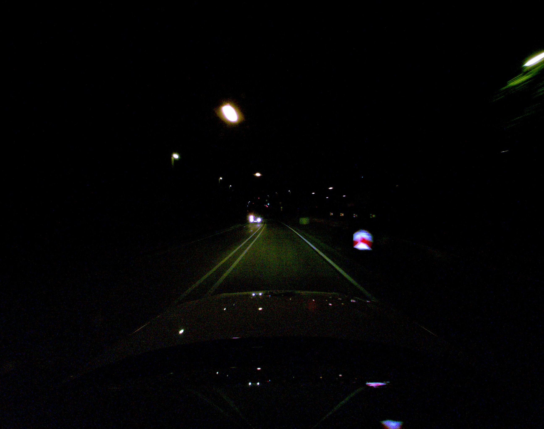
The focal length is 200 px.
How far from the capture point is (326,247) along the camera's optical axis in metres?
8.68

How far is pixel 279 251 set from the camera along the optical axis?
27.7 ft

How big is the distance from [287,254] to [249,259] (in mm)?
1601

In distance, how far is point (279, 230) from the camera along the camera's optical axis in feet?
65.3

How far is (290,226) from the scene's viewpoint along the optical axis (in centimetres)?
2607

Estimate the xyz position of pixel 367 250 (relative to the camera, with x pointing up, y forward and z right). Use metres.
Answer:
(-1.20, 6.69, 3.02)

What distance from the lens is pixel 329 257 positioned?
7123 millimetres

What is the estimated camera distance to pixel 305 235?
14529 mm

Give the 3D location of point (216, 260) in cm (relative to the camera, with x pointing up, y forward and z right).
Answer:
(-161, 706, -207)

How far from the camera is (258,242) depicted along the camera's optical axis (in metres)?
11.4

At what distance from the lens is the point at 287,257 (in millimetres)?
7311

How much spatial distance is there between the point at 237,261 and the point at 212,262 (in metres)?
0.81

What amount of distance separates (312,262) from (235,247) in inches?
175

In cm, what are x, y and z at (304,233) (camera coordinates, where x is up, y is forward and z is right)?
(-155, 1576, 219)

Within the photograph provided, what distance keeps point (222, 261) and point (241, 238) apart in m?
6.92

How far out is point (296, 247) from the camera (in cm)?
946

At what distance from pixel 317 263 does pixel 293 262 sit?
2.51ft
